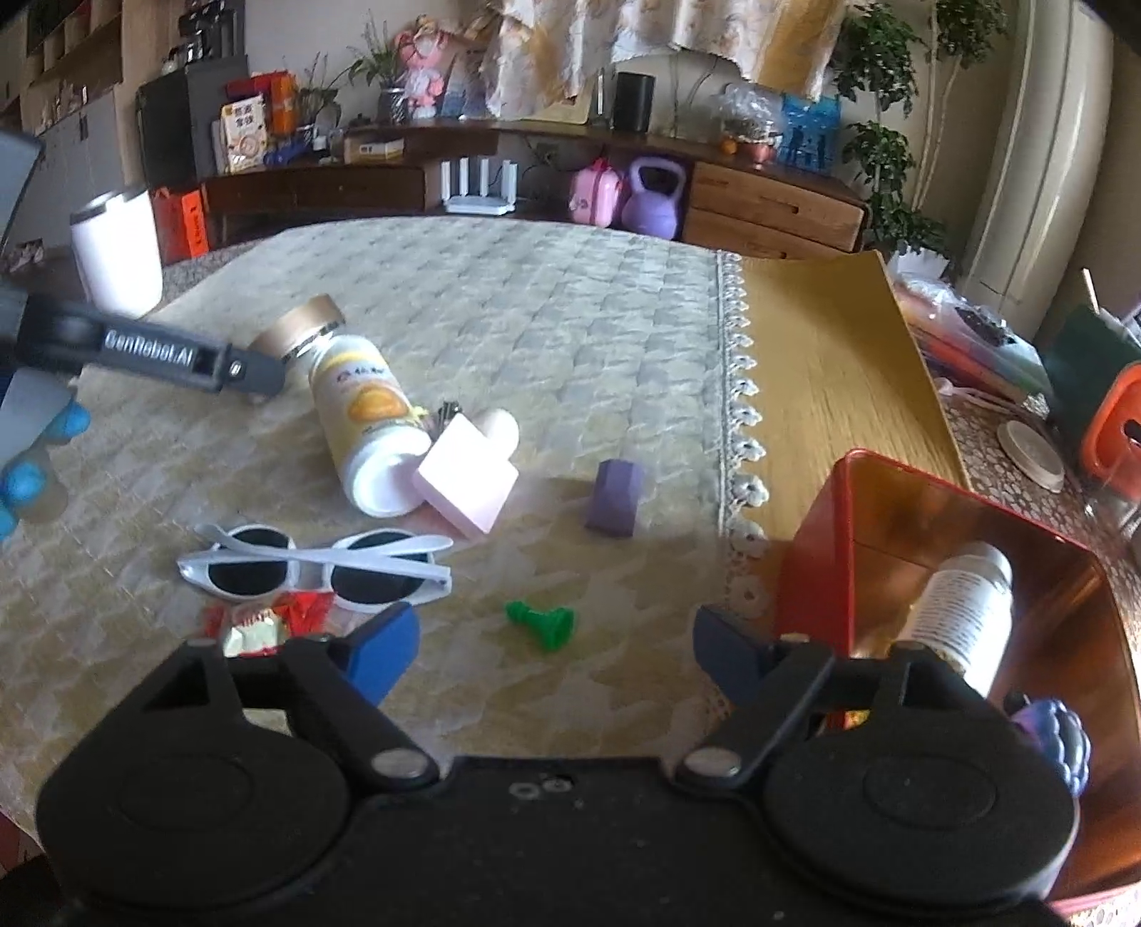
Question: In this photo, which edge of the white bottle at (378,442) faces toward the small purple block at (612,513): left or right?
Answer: right

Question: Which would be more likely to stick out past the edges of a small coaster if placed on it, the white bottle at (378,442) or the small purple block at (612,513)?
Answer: the white bottle

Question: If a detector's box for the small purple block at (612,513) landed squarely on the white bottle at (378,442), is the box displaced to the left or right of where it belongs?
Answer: left

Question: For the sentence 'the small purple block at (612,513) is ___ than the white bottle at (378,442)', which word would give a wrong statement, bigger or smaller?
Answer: bigger

